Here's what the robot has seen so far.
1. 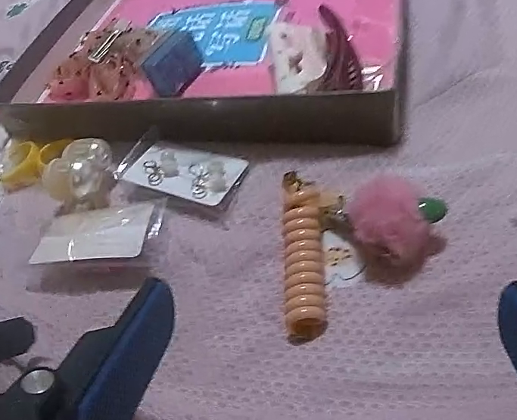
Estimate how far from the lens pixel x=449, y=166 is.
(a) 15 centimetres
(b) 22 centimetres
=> (b)
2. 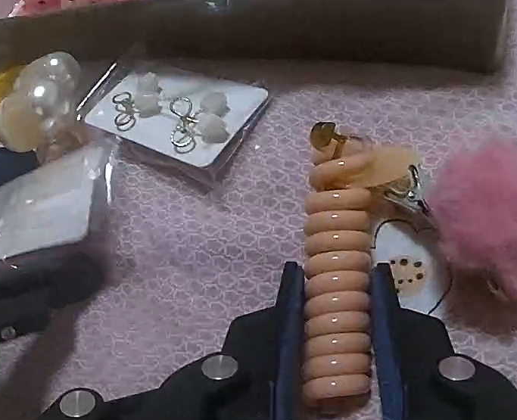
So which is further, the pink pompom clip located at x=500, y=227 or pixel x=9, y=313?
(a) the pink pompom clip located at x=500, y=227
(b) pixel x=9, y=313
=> (b)
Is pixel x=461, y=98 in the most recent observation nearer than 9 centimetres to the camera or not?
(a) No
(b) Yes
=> (a)
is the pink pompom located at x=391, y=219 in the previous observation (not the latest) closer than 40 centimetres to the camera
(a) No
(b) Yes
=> (b)
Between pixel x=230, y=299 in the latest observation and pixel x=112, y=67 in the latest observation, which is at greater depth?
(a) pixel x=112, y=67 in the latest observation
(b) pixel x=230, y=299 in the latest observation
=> (a)
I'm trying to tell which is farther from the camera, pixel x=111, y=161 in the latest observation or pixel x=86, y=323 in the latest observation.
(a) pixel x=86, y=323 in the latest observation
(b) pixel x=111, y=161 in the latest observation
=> (b)
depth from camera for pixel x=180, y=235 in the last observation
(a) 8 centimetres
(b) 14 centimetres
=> (b)
